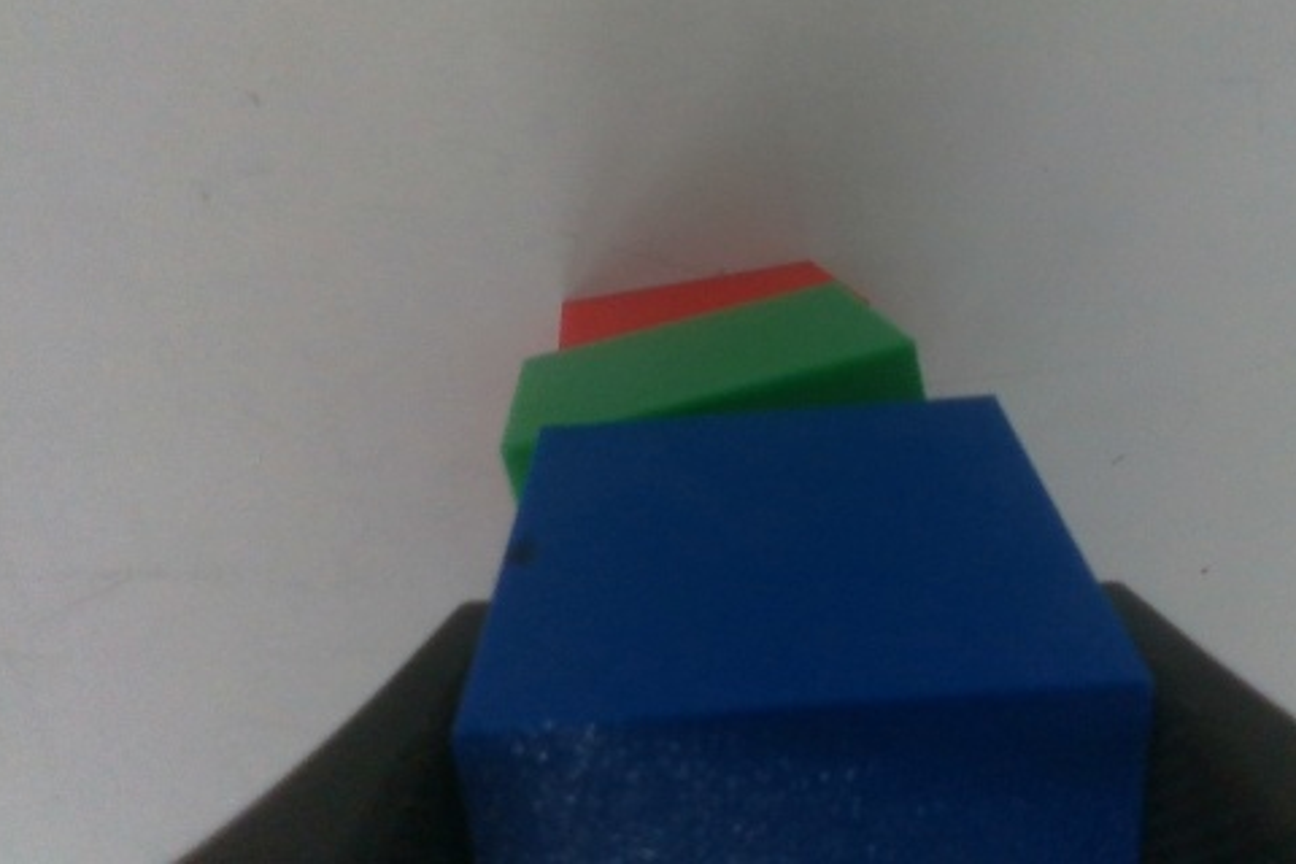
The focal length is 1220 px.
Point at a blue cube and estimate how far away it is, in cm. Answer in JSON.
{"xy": [811, 670], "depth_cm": 9.1}
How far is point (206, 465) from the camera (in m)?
0.22
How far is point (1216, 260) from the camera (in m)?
0.24
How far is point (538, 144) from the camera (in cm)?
21.8
